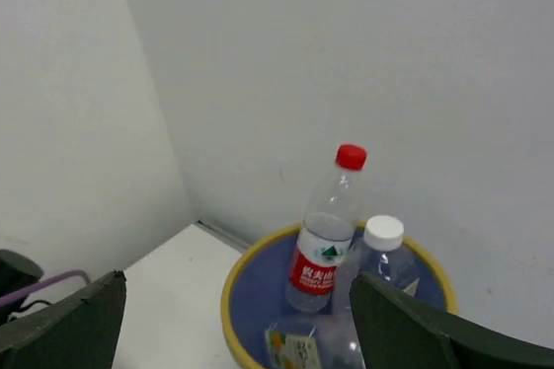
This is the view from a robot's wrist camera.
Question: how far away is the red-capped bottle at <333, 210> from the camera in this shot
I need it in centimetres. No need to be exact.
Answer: About 44 centimetres from the camera.

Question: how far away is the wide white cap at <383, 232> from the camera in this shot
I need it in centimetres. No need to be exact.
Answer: About 40 centimetres from the camera.

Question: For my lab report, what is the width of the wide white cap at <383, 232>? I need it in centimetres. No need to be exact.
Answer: About 4 centimetres, judging by the image.

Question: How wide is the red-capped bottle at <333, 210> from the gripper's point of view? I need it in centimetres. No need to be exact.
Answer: Around 6 centimetres, I'd say.

